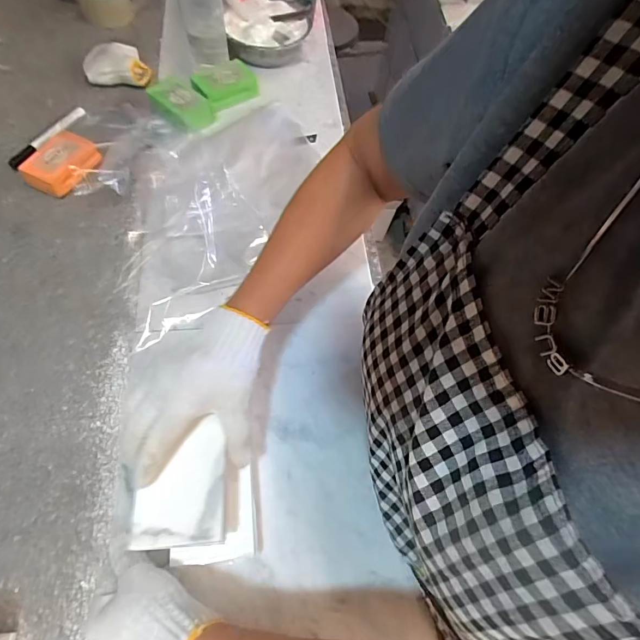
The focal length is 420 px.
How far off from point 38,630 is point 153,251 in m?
0.428

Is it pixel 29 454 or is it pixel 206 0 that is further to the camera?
pixel 206 0

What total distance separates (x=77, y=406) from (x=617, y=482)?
50.3cm

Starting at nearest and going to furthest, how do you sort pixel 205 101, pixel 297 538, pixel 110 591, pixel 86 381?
1. pixel 110 591
2. pixel 297 538
3. pixel 86 381
4. pixel 205 101

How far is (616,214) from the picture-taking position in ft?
0.531

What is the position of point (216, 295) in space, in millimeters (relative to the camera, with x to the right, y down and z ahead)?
(-134, -28, 548)

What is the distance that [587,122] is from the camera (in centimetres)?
17.7

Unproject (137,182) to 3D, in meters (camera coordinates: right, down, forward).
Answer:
(-0.268, -0.198, 0.631)

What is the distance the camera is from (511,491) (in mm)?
176

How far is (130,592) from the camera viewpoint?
0.316 m

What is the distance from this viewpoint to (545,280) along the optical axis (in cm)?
18.0

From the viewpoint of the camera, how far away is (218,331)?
374 millimetres

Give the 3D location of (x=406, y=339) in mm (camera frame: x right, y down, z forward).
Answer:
(50, 13, 240)

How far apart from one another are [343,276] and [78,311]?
0.346m

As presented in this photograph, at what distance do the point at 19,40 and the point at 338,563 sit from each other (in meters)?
0.994

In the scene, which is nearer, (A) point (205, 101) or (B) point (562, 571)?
(B) point (562, 571)

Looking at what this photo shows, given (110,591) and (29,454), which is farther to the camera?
(29,454)

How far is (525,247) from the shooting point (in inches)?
7.37

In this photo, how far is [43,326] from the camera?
525 millimetres

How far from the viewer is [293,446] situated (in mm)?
459

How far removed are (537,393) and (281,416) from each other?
0.332 meters

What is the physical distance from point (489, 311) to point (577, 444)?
0.218 feet

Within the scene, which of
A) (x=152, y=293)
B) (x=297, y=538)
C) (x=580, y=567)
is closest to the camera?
(x=580, y=567)
